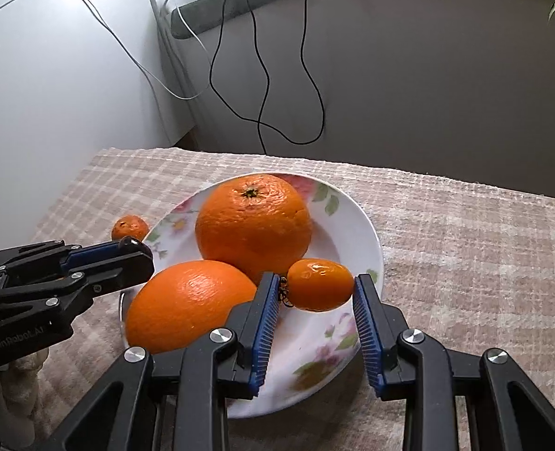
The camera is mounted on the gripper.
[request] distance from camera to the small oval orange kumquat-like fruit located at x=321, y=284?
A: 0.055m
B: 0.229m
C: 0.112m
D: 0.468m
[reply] C
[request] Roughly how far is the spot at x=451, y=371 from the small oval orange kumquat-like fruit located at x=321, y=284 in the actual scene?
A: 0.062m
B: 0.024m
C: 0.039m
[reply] A
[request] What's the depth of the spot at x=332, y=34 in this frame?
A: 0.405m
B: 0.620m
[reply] A
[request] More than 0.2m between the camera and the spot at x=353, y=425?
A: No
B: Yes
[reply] A
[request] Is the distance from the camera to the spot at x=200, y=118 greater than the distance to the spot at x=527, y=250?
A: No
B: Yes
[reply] B
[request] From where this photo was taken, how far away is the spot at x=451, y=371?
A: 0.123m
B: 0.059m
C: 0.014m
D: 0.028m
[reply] B
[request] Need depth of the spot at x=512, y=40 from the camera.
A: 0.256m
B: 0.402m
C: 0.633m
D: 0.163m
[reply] A
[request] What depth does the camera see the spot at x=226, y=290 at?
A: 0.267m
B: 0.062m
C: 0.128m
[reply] C
